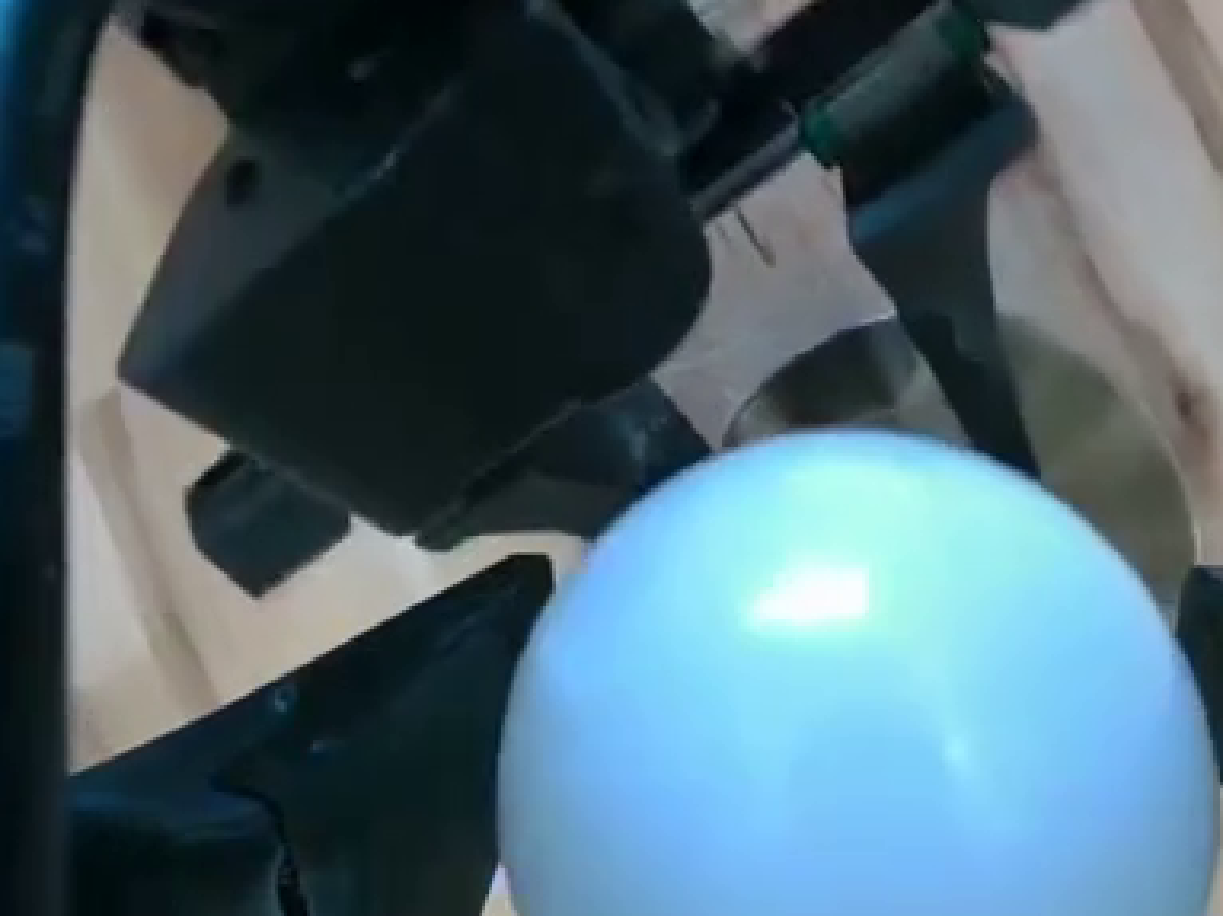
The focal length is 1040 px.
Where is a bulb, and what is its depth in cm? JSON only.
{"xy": [857, 777], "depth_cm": 7.9}
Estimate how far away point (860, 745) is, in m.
0.08
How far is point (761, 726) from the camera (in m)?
0.08
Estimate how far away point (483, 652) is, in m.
0.09
